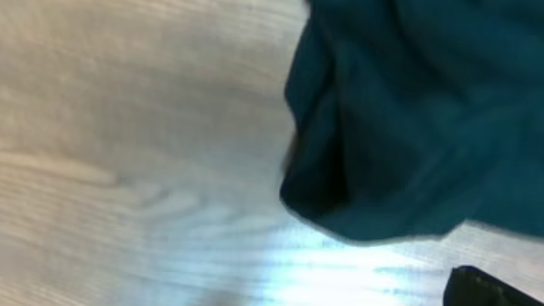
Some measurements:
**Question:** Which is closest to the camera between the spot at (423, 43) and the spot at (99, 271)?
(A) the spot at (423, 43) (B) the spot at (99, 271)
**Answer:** (A)

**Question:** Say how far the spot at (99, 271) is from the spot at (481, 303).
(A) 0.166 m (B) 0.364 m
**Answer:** (B)

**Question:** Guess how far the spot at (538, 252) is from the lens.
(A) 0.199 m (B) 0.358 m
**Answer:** (B)

